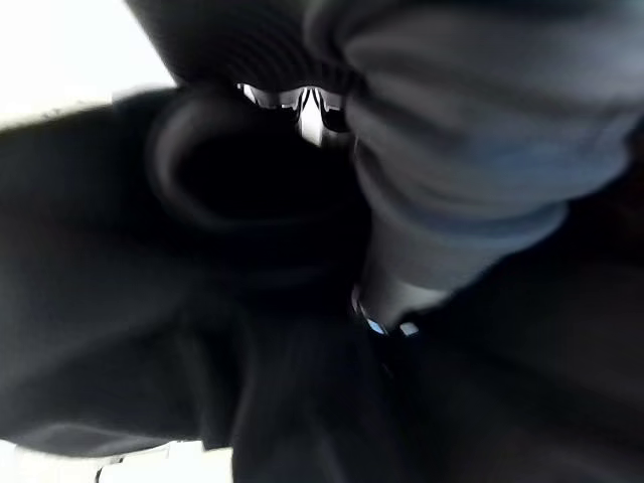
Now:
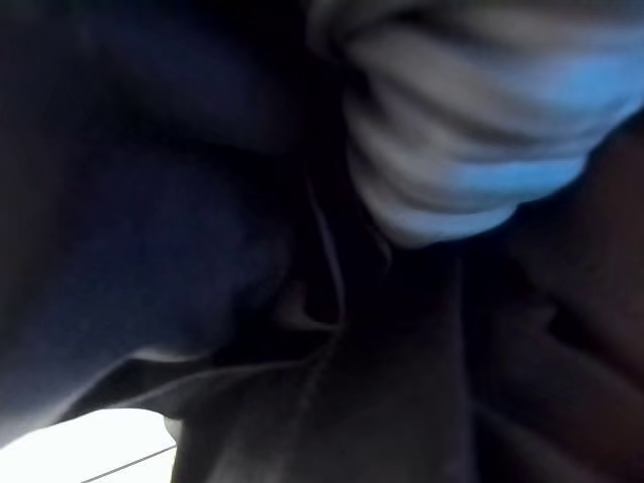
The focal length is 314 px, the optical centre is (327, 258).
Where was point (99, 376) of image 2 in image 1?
on the gripper
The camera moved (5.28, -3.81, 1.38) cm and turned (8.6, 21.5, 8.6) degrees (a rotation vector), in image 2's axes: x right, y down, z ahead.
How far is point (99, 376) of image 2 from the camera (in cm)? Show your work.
Same point in image 1: it moves with the camera, so can't triangulate
Depth by eye: about 6.7 cm
